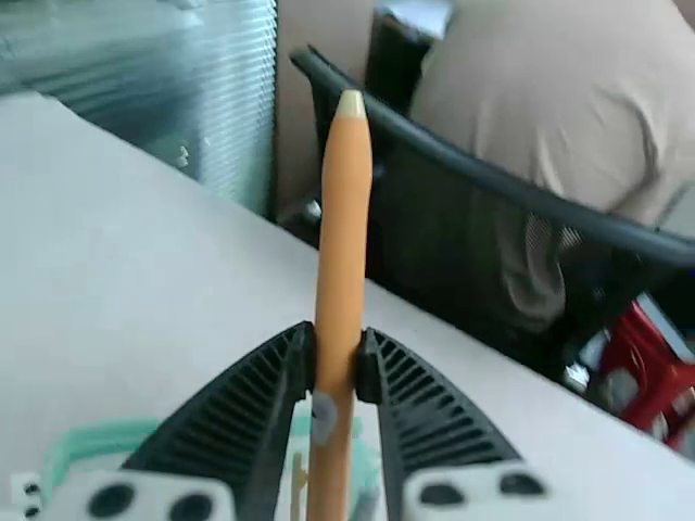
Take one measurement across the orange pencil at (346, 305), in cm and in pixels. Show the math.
Real span ~ 1.3 cm
Endpoints: (316, 304), (363, 307)
Span in pixels = sqrt((363 - 316)**2 + (307 - 304)**2) = 47 px
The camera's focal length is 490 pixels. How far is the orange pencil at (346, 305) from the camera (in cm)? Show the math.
Depth = focal length * real span / span in pixels = 490 * 1.3 / 47 = 13.6 cm
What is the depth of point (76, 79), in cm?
89.2
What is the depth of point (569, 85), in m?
0.54
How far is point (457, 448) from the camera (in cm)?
8.7
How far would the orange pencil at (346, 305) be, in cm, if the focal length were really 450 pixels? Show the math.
Depth = focal length * real span / span in pixels = 450 * 1.3 / 47 = 12.4 cm
